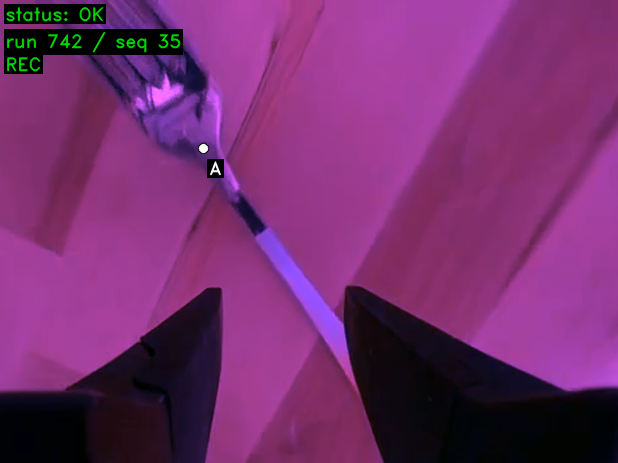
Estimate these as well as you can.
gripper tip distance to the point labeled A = 0.053 meters
